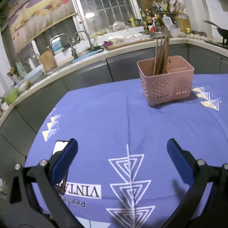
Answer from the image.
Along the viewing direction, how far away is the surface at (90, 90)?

About 51.9 centimeters from the camera.

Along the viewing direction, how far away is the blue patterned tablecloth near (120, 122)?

About 30.7 centimeters from the camera.

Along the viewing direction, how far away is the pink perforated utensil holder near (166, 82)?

About 25.6 centimeters from the camera.

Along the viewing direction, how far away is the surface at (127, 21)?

About 93.5 centimeters from the camera.

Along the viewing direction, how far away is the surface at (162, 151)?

About 21.1 centimeters from the camera.

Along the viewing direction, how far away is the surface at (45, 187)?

About 4.6 centimeters from the camera.

